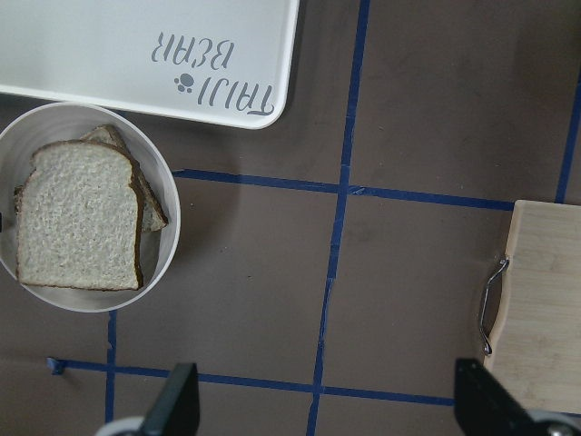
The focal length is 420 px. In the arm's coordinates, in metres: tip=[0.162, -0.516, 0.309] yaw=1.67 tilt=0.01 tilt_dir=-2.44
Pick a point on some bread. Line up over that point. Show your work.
Bread: pixel (79, 203)
Where the gripper would land: (306, 242)
Offset right in the image: about -0.216 m
Offset up in the image: about 0.053 m
Image right, in the arm's axes = (cos(yaw), sin(yaw)) = (cos(1.67), sin(1.67)) = (-0.099, 0.995)
Image up, in the arm's axes = (-sin(yaw), cos(yaw)) = (-0.995, -0.099)
Move = offset right * image right + offset up * image up = -0.216 * (-0.099, 0.995) + 0.053 * (-0.995, -0.099) = (-0.031, -0.220) m
Goal = tip + move = (0.162, -0.516) + (-0.031, -0.220) = (0.131, -0.736) m
Length of the move = sqrt((-0.031)^2 + (-0.220)^2) = 0.222 m
Lined up to begin with (within 0.02 m)? 0.222 >= 0.02, so no
